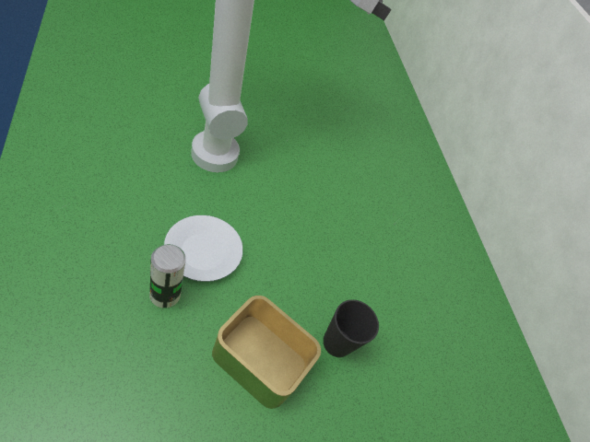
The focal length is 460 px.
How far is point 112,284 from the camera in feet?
2.637

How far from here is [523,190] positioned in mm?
998

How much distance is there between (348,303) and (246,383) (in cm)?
21.7

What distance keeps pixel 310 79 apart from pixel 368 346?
2.620ft

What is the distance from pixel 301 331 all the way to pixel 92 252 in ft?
1.330

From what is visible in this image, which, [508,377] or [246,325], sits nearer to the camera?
[246,325]

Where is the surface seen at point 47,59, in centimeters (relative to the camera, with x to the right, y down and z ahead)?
(-59.0, -38.5, 108.4)

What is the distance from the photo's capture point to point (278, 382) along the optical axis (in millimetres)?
777

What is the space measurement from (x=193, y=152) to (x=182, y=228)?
0.661 feet

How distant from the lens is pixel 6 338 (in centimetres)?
70.7

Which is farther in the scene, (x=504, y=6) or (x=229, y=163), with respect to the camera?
(x=504, y=6)

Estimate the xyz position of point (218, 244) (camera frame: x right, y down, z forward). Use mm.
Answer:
(-153, 47, 905)

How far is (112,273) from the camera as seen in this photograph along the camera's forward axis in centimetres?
81.4

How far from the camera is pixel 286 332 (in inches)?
31.42

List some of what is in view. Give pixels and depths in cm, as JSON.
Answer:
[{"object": "cup", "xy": [353, 326], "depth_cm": 84.3}, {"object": "bin", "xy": [265, 351], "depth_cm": 80.3}, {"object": "can", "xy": [166, 275], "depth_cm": 70.8}, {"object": "plate", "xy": [206, 247], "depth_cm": 89.4}]

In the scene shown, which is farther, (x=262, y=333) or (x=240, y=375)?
(x=262, y=333)

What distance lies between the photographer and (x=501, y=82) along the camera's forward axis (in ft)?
3.520

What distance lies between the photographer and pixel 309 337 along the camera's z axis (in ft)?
2.492
